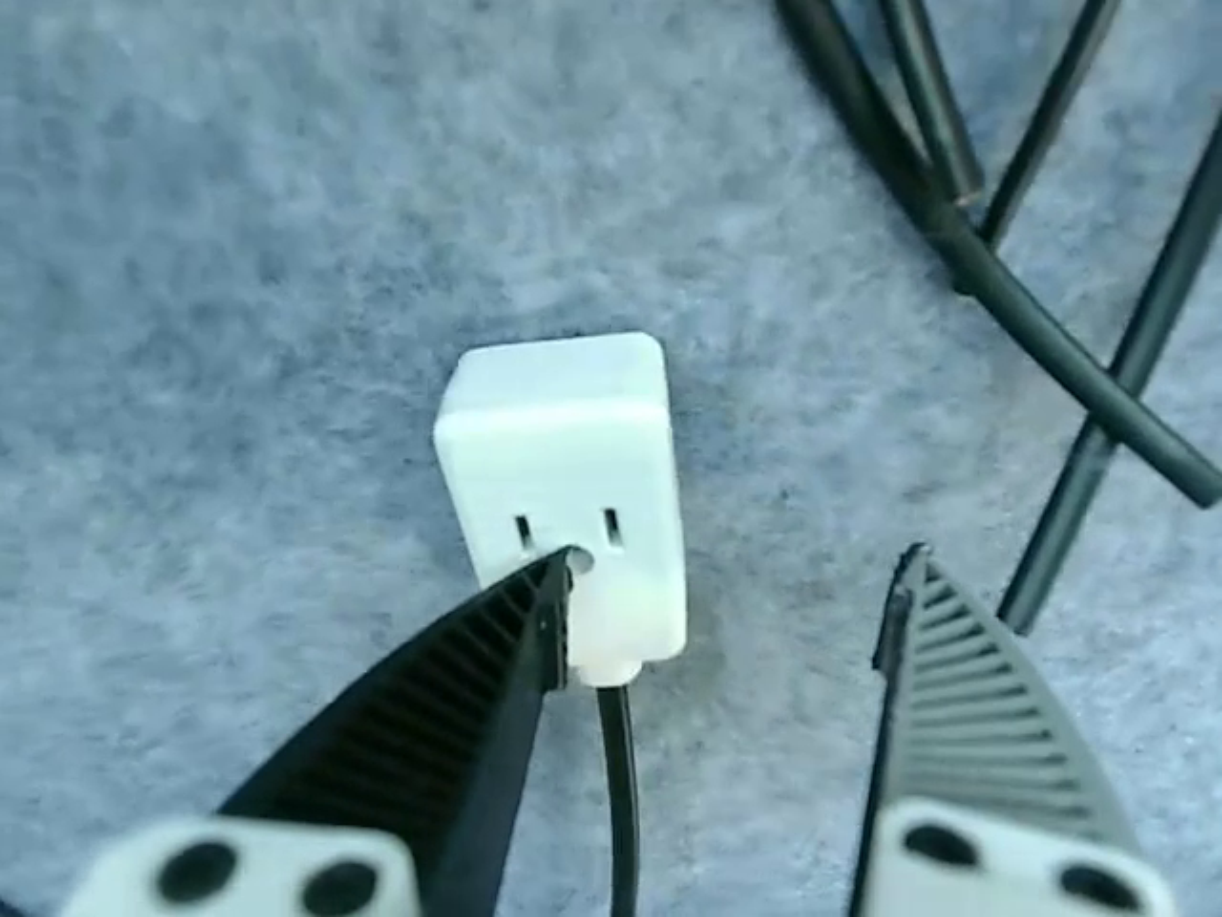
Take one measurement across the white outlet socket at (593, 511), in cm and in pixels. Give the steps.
Actual size ~ 3.4 cm
Edge pixels: (460, 526), (679, 502)
Apparent size = sqrt((679 - 460)**2 + (526 - 502)**2) = 220 px
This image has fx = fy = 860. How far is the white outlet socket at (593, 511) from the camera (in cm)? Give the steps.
Depth = focal length * actual size / apparent size = 860 * 3.4 / 220 = 13.3 cm
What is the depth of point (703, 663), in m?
0.19
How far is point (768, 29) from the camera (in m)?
0.12
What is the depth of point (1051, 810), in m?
0.08
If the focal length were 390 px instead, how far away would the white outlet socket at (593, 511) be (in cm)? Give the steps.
Depth = focal length * actual size / apparent size = 390 * 3.4 / 220 = 6.0 cm
